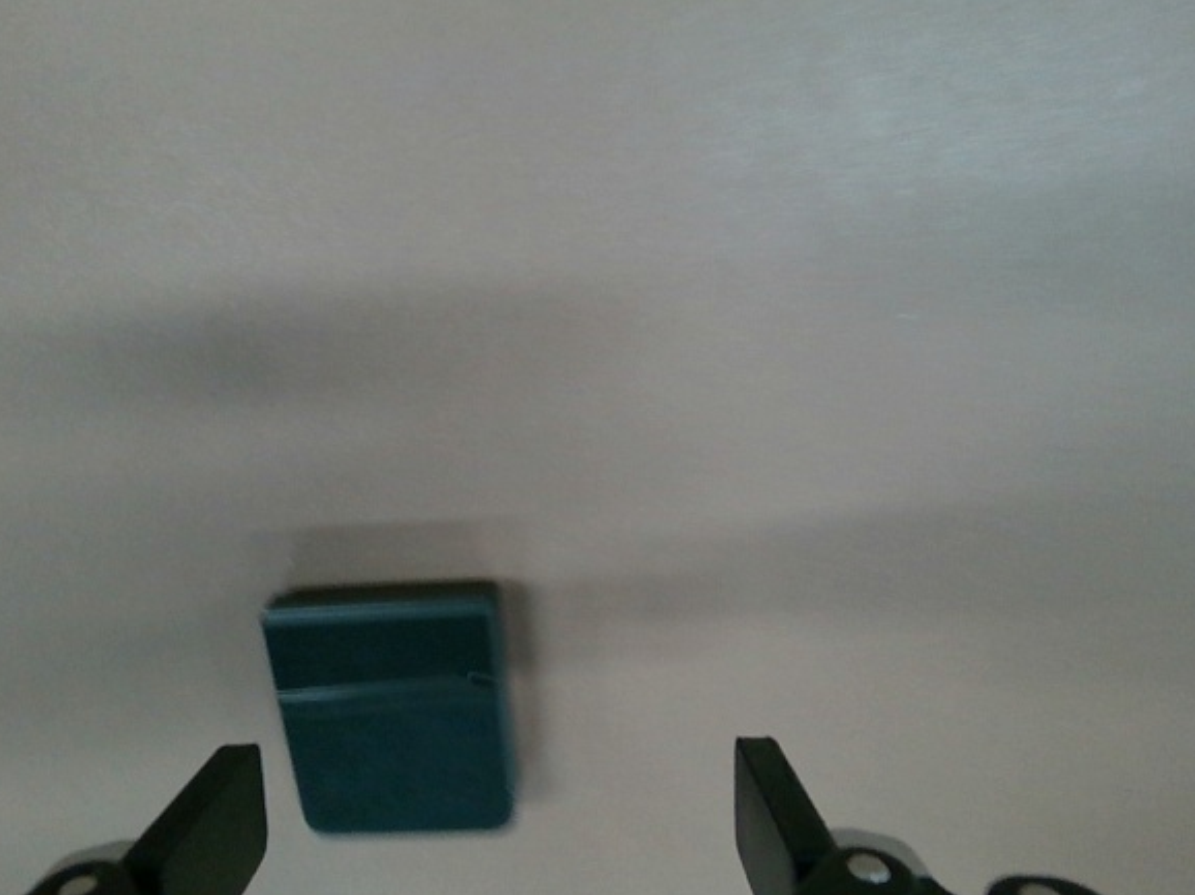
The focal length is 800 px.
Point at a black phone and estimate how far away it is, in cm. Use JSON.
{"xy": [387, 705], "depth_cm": 24.1}
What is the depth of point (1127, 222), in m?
0.205
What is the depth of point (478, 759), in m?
0.245
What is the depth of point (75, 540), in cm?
25.0
